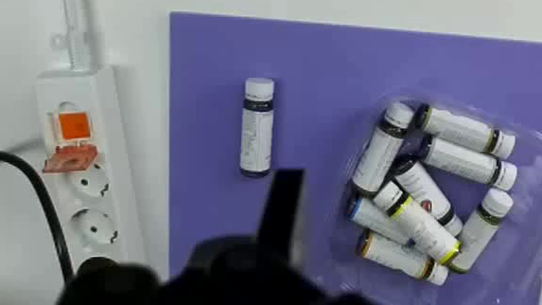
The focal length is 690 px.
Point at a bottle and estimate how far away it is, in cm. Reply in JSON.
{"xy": [481, 225], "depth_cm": 56.2}
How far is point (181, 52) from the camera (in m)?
0.55
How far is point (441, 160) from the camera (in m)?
0.55
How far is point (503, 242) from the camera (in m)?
0.60
